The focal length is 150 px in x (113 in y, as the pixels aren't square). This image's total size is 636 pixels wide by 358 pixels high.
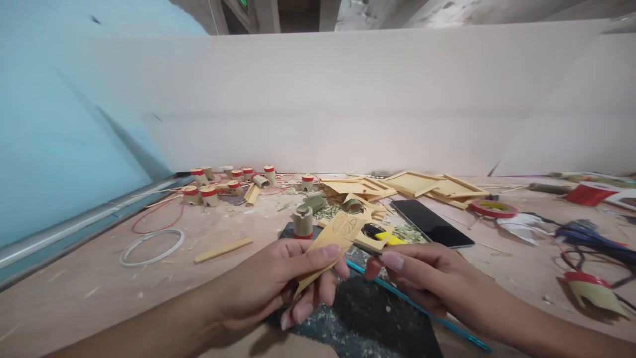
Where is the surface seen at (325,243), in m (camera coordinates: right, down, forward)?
(0.013, 0.095, 0.170)

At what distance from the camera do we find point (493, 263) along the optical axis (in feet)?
0.833

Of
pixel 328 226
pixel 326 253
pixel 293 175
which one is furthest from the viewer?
pixel 293 175

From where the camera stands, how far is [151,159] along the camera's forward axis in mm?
683

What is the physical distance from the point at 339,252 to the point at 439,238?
978mm

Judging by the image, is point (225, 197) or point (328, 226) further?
point (225, 197)

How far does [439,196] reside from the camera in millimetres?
422

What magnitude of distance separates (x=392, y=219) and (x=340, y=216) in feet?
0.758

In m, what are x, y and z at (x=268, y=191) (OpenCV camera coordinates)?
(-0.143, 0.052, 0.478)

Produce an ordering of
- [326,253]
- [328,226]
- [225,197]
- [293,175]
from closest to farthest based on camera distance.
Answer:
[326,253], [328,226], [225,197], [293,175]

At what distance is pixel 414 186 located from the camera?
17.49 inches

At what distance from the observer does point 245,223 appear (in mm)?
344

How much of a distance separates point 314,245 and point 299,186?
33.2cm

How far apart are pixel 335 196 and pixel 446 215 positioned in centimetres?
27.0

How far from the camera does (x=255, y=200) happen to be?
423 mm

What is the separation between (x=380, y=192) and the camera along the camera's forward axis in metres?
0.393

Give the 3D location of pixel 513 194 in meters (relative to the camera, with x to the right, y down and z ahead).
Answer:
(0.607, 0.064, 0.468)

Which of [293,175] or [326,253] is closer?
[326,253]

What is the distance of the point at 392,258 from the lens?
140 millimetres

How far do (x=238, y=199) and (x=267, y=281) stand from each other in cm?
35.3

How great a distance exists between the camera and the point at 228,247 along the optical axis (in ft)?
0.920

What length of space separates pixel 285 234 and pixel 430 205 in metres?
0.383
